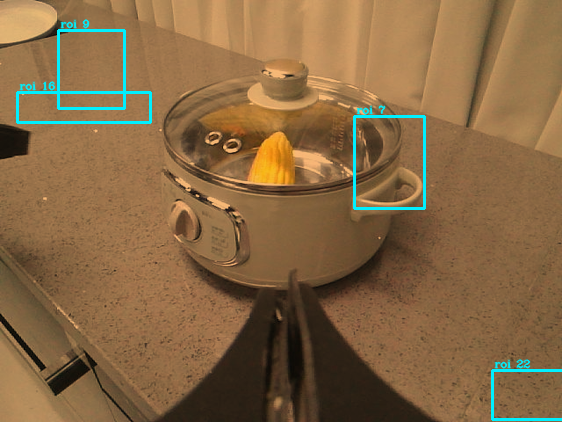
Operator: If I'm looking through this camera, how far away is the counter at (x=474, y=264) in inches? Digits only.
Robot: 18.7
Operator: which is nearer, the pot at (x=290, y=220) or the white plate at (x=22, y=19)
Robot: pot
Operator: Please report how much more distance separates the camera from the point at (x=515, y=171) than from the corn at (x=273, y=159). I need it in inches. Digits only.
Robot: 6.1
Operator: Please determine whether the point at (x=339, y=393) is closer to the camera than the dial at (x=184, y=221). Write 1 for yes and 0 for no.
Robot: 1
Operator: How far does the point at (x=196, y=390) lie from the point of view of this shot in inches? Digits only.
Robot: 2.8
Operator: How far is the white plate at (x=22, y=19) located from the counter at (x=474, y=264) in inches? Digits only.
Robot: 47.6
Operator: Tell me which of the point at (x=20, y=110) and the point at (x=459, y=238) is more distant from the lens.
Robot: point at (x=20, y=110)
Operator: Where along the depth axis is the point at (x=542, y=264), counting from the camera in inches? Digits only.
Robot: 18.7
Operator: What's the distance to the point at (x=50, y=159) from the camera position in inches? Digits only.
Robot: 25.0
